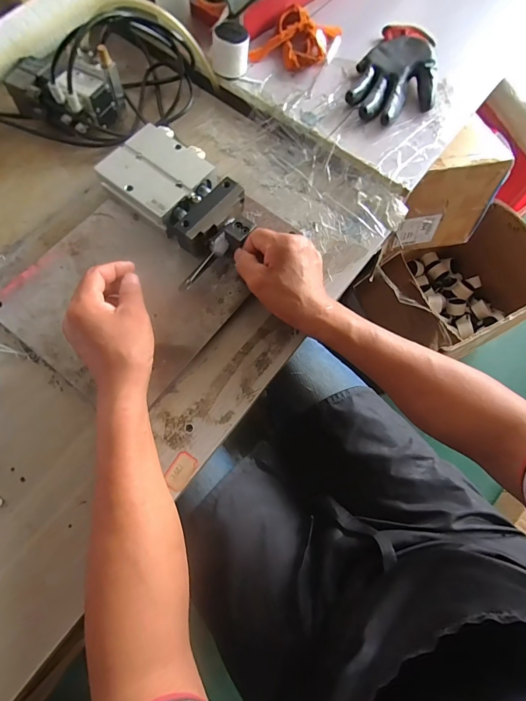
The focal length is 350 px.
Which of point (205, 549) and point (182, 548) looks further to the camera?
point (205, 549)

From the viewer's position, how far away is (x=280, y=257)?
353mm

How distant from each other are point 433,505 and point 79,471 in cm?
42.8

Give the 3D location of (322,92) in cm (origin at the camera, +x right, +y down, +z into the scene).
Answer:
(8.8, -38.4, 52.0)

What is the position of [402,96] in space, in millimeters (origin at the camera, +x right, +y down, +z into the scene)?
(203, -369, 508)

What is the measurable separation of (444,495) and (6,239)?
65.8 cm

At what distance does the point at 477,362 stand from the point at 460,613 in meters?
1.197

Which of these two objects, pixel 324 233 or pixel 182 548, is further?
pixel 324 233

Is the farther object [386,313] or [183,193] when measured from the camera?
[386,313]

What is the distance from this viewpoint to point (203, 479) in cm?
47.3

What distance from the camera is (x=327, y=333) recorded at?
1.211 feet

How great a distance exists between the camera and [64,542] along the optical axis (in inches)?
13.38

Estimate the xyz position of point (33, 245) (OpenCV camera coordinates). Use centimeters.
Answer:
(-29.1, -13.3, 44.3)

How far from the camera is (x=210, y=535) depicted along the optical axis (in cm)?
43.9

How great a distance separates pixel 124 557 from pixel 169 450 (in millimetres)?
107

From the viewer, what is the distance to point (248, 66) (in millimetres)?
527

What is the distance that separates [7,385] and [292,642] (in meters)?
0.417

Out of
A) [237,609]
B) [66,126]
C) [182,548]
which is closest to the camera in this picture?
[182,548]

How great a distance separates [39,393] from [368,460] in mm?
416

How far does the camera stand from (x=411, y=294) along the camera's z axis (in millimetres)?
871

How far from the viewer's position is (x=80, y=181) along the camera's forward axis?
0.476 m

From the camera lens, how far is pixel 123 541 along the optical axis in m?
0.290

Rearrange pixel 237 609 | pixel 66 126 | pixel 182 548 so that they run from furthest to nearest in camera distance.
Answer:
pixel 66 126 > pixel 237 609 > pixel 182 548
